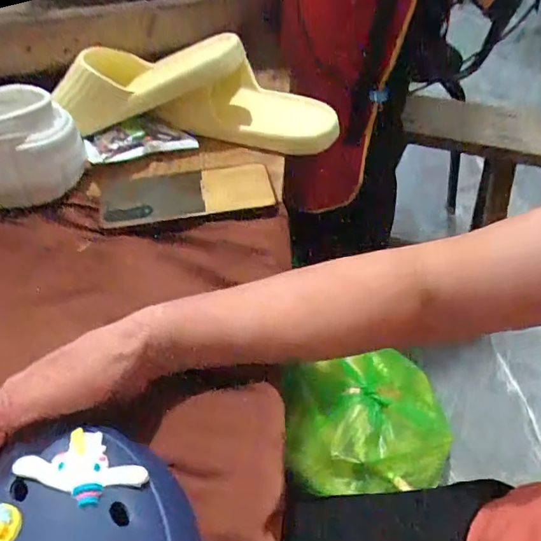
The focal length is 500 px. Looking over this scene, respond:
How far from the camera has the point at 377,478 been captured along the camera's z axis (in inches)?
30.66

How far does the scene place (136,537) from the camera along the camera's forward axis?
243mm

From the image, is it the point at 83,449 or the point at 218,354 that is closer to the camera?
the point at 83,449

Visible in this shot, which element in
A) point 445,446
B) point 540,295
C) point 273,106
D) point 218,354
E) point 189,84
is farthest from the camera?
point 445,446

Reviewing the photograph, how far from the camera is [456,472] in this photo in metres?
0.969

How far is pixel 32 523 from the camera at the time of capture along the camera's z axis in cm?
23.5

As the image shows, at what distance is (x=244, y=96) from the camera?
592 millimetres

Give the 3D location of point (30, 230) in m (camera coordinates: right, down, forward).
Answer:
(-0.221, -0.037, 0.459)

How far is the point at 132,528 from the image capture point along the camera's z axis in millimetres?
244

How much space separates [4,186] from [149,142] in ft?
0.476

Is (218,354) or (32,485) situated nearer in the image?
(32,485)

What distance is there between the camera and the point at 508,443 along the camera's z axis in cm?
98.4

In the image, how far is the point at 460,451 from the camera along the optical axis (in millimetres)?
987

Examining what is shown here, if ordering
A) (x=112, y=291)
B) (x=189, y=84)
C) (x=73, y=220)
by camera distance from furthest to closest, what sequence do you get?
(x=189, y=84), (x=73, y=220), (x=112, y=291)

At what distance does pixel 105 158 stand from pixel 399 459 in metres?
0.619

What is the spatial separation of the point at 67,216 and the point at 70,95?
0.155 metres

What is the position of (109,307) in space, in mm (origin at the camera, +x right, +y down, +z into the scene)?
(-134, 30, 413)

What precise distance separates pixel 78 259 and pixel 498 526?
388 mm

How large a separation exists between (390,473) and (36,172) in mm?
659

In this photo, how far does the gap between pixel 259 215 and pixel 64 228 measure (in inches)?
7.15

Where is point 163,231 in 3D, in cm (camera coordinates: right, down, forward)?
(-9.6, -3.4, 44.4)

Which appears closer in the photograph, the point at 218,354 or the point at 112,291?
the point at 218,354

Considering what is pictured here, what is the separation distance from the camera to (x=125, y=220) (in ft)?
1.469
